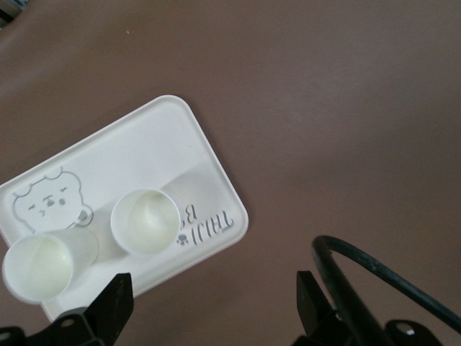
1. I'd like to know the vertical offset, gripper frame, from my fingers' line to the tray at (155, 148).
Up 7.0 cm
2. Along the gripper's axis, how far is the tray ahead of the jaws?
About 22.7 cm
3. Which way, and how far, should the hand shift sideways to be centered on the tray?
Left 9.1 cm
4. Would a 10 cm advance of the TCP along its approach vector fall short of the cup at (42, 262)? (yes/no)
Yes
5. What left-right shift would put the TCP in line with the cup at (42, 262)?
Left 22.3 cm
